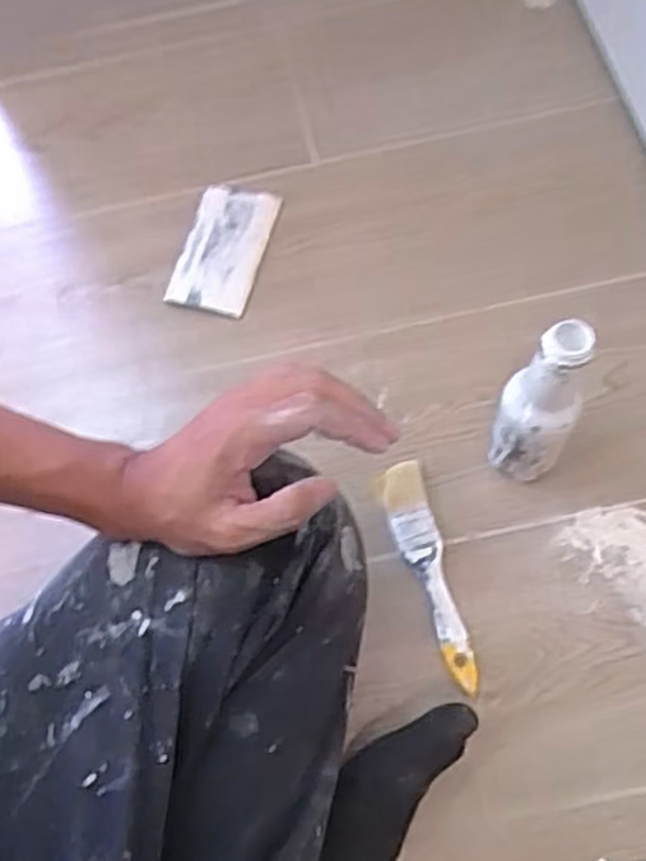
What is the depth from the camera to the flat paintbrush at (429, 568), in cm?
63.6
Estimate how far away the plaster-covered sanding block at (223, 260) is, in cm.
75.5
